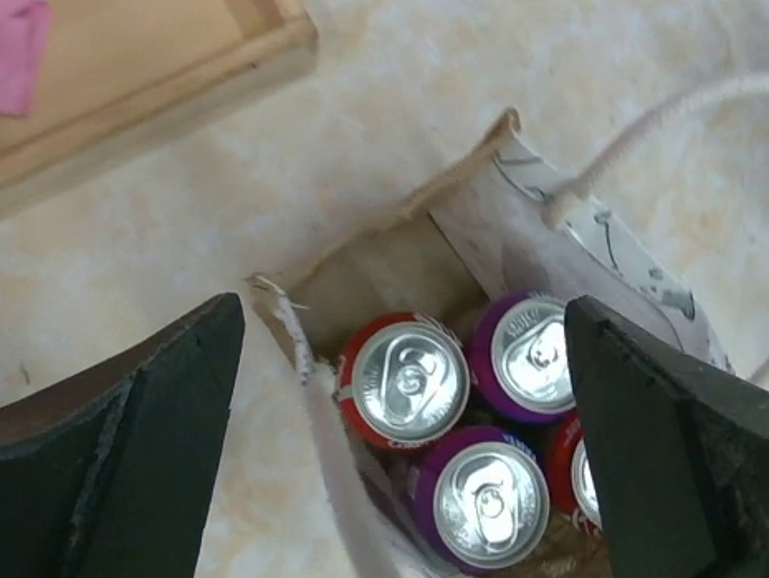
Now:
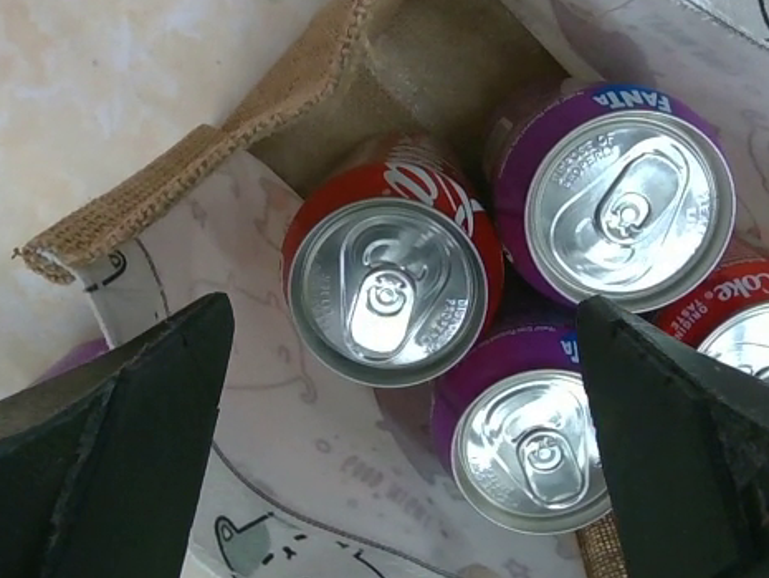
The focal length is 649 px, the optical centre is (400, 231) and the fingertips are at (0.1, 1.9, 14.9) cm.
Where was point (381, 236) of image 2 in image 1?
[411, 345]
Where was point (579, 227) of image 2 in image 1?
[519, 358]
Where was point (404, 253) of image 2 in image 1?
[423, 357]
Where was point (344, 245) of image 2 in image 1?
[390, 348]
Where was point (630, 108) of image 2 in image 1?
[545, 299]
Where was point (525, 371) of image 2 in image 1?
[483, 443]
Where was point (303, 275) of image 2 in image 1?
[362, 364]
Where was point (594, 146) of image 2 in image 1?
[528, 315]
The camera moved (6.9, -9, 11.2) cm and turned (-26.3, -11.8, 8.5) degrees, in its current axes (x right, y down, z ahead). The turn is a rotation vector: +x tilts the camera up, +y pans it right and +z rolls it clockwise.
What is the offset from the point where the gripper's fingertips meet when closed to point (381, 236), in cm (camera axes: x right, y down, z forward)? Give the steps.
In image 1: (411, 345)
Lens distortion: small
Corrected for the turn = (411, 345) rotated by (26.3, 11.8, -8.5) degrees = (546, 26)
Disparity in y = 26 - 236 = -210 px
Pixels from centre = 26 - 231 = -205 px
Depth = (focal length * move down - pixels from centre * move ahead) / disparity = (649 * (-9) - (-205) * 11.2) / (-210) = (-5841 - (-2296)) / (-210) = -3545 / (-210) = 16.9 cm
Right of the camera = (x - centre x) * depth / focal length = (381 - 400) * 16.9 / 649 = -0.5 cm
Down from the camera = (y - centre y) * depth / focal length = (236 - 231) * 16.9 / 649 = 0.1 cm
From the fingertips = (right, down, depth) - fingertips = (-0.5, 0.1, 16.9) - (0.1, 1.9, 14.9) = (-0.6, -1.8, 2.0) cm
If I closed now, would that point be between the fingertips? no
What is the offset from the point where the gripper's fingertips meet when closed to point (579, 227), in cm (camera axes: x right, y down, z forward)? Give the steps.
In image 1: (519, 358)
Lens distortion: small
Corrected for the turn = (519, 358) rotated by (26.3, 11.8, -8.5) degrees = (667, 21)
Disparity in y = 21 - 227 = -206 px
Pixels from centre = 21 - 231 = -210 px
Depth = (focal length * move down - pixels from centre * move ahead) / disparity = (649 * (-9) - (-210) * 11.2) / (-206) = (-5841 - (-2352)) / (-206) = -3489 / (-206) = 16.9 cm
Right of the camera = (x - centre x) * depth / focal length = (579 - 400) * 16.9 / 649 = 4.7 cm
Down from the camera = (y - centre y) * depth / focal length = (227 - 231) * 16.9 / 649 = -0.1 cm
From the fingertips = (right, down, depth) - fingertips = (4.7, -0.1, 16.9) - (0.1, 1.9, 14.9) = (4.6, -2.0, 2.0) cm
If I closed now, would that point be between the fingertips? no
